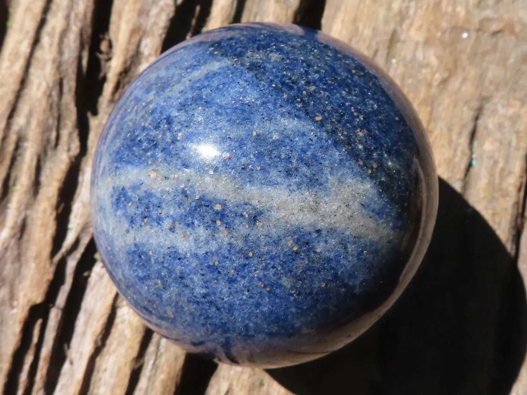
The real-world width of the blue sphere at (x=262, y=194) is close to 54 mm.
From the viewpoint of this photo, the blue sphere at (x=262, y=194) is 107 mm away.
